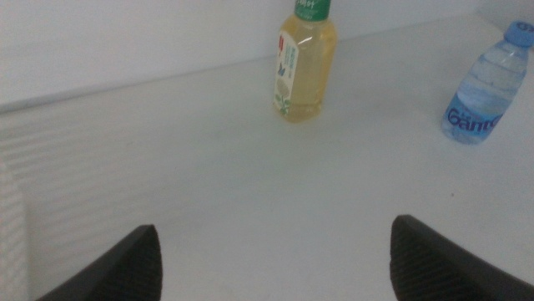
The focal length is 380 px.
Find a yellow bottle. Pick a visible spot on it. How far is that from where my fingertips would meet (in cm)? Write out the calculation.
Where the fingertips would meet: at (279, 249), depth ≈ 11.9 cm
Yellow bottle: at (304, 62), depth ≈ 46.1 cm
Forward = object depth - fingertip depth = 46.1 - 11.9 = 34.2 cm
Right of the fingertips ≈ 4.2 cm
Down from the fingertips ≈ -13.8 cm
Straight-line distance = √(forward² + right² + down²) = √(34.2² + 4.2² + (-13.8)²) = 37.1 cm
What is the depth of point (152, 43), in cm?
54.1
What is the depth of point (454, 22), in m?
0.76
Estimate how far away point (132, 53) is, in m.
0.54
